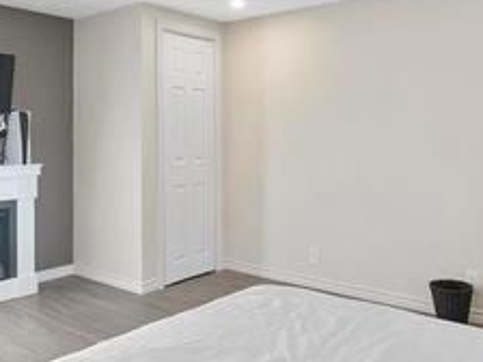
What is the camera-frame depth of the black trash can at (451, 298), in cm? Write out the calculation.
Edges: (451, 279), (451, 321)
True size across the line of sight ~ 28.3 cm
Size in pixels = 321 - 279 = 42 px
Focal length ~ 530 px
Distance = focal length * true size / size in pixels = 530 * 28.3 / 42 = 357.1 cm
